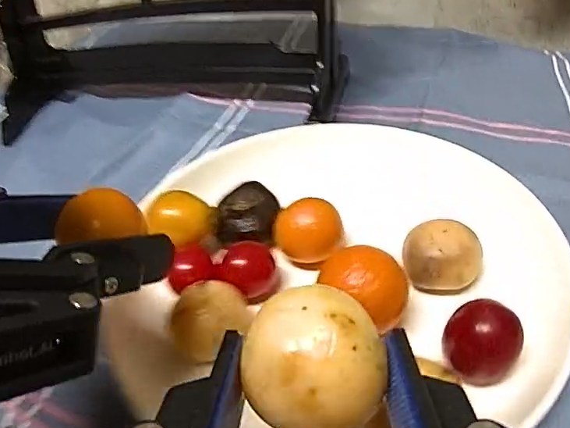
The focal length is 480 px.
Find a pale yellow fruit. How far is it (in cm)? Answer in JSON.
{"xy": [314, 363], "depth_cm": 9.9}
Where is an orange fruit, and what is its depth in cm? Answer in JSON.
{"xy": [100, 217], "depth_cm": 15.6}
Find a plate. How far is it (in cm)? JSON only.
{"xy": [542, 260], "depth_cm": 24.7}
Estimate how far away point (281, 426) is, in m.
0.103
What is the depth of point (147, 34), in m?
0.586
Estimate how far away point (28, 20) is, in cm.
41.7
